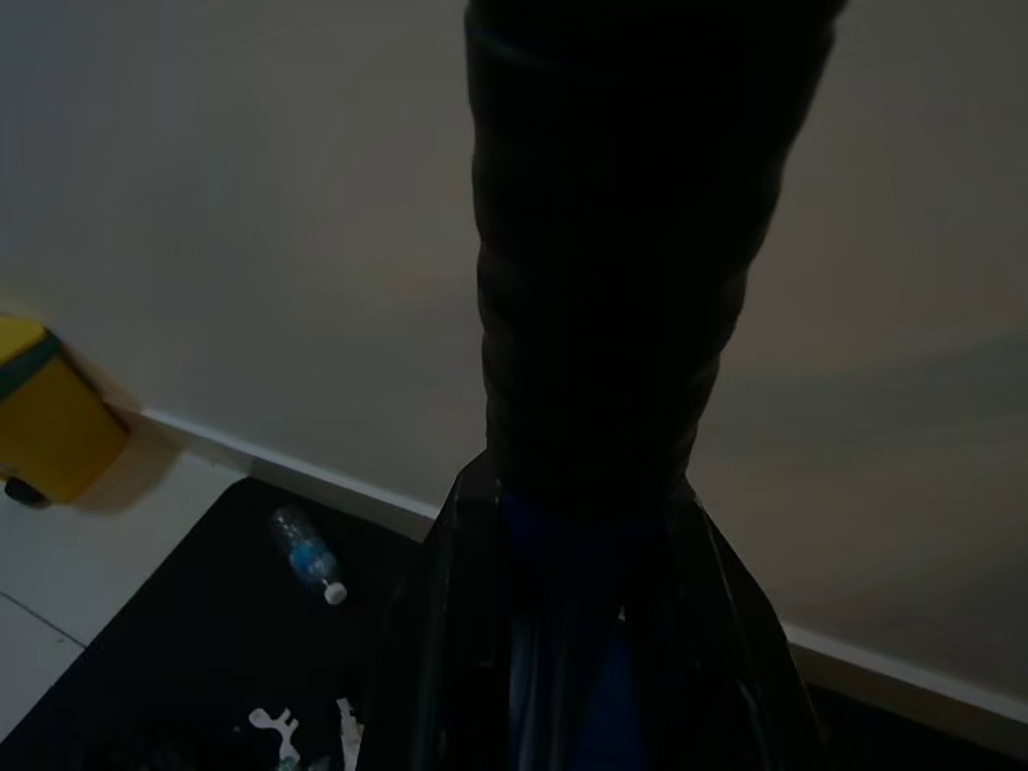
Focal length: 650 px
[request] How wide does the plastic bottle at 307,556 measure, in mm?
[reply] I'd put it at 57mm.
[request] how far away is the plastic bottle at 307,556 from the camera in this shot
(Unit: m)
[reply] Depth: 0.948m.
